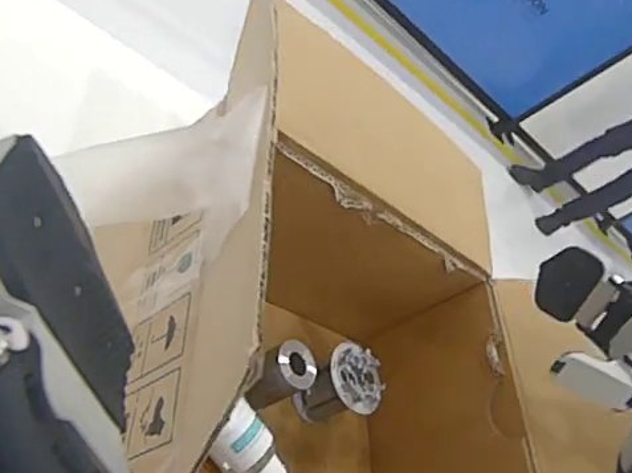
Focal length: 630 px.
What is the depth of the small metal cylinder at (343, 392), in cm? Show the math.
Actual size ≈ 7.1 cm
Edges: (318, 423), (374, 356)
Size in the image = √((374 - 318)² + (423 - 356)²) = 87 px
Depth = focal length · actual size / size in the image = 630 · 7.1 / 87 = 51.4 cm
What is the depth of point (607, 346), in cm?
44.2
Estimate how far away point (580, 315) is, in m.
0.455
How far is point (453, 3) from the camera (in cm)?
295.1
